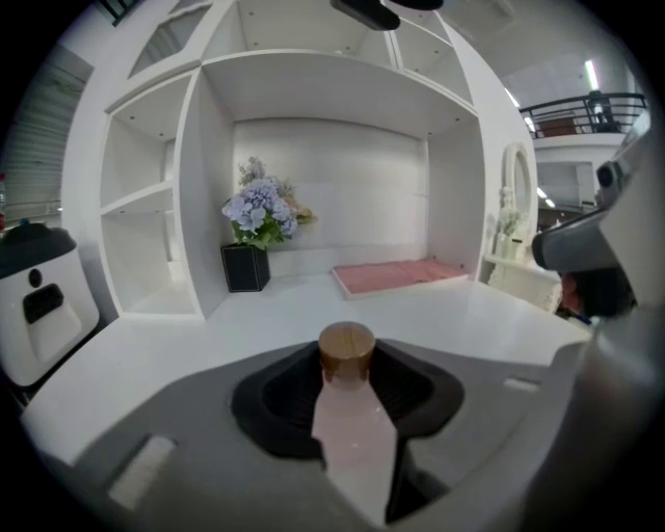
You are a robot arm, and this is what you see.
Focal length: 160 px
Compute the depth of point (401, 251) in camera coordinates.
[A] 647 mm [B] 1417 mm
[A] 647 mm
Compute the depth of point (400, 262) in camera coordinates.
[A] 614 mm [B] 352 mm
[A] 614 mm
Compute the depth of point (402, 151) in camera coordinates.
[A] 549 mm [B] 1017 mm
[A] 549 mm
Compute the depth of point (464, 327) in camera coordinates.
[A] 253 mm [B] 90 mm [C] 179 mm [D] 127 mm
[A] 253 mm
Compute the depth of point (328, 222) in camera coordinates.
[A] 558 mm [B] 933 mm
[A] 558 mm
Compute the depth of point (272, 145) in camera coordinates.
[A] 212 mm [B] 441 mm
[B] 441 mm
